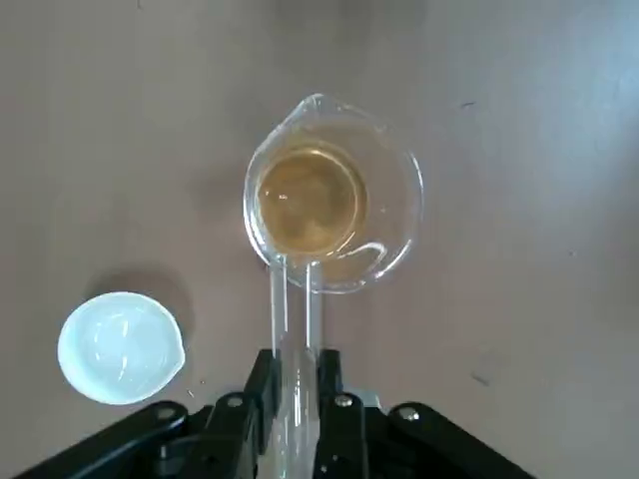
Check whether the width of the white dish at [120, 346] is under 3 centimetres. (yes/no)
no
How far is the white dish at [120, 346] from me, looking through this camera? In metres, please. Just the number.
0.225
